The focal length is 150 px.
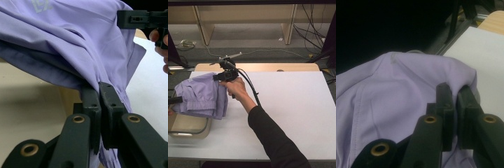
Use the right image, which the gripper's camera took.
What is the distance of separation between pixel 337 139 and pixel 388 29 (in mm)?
786

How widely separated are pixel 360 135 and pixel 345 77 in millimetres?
76

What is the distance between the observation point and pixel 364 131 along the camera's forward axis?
0.171 metres

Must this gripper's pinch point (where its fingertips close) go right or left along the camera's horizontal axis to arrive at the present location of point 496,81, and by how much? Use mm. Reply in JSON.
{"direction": "right", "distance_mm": 122}

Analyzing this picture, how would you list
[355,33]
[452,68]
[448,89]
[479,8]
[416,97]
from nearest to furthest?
[448,89] → [452,68] → [416,97] → [355,33] → [479,8]

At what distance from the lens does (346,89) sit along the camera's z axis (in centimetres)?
19.4

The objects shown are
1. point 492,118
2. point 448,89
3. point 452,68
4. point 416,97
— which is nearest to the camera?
point 492,118

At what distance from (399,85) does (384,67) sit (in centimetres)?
3.8

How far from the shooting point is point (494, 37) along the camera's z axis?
1.085ft

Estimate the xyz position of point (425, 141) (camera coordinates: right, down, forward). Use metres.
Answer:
(0.002, 0.021, 0.055)

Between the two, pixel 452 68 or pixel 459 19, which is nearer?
pixel 452 68

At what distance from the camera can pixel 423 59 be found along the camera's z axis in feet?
0.529

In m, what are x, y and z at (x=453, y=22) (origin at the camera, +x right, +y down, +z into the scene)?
(0.302, -0.562, 1.352)

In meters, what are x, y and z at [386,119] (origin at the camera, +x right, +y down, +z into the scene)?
(-0.035, 0.039, 0.169)

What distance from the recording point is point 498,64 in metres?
0.289

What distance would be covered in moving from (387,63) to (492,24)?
0.323 m

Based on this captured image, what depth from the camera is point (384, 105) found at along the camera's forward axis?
0.175 m

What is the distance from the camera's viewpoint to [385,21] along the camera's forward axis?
82.7 centimetres

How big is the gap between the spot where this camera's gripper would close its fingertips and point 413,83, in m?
0.067

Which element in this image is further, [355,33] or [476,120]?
[355,33]

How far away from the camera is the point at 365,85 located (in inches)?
7.54

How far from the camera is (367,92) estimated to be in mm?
185

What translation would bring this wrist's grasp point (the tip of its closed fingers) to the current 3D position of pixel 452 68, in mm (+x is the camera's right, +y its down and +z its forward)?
(3, -19, 6)

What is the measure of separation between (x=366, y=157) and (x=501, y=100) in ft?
0.830

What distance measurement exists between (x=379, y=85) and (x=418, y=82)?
49 mm

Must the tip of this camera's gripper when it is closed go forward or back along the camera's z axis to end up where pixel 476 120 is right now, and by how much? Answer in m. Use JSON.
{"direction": "back", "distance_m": 0.044}
